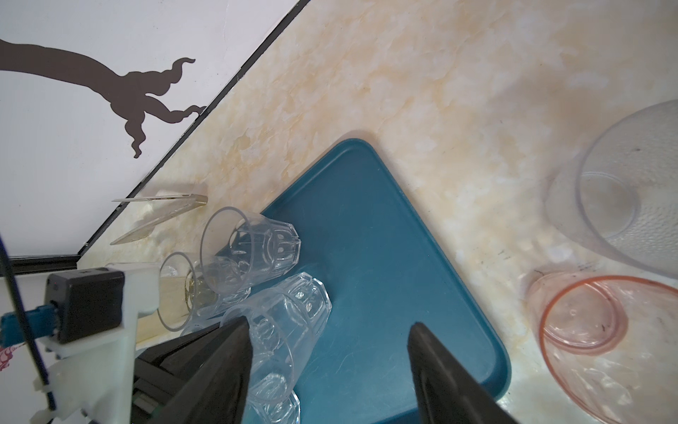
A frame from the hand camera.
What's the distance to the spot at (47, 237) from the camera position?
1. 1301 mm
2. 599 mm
2
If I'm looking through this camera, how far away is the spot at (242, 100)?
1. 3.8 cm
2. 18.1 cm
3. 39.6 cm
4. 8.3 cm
3
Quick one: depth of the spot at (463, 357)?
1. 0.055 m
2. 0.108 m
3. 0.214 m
3
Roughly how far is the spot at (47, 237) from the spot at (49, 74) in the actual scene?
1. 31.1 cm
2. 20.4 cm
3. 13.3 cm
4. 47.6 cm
4
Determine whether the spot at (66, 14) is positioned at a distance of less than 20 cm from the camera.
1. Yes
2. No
2
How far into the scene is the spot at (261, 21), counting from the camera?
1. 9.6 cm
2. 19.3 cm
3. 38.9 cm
3
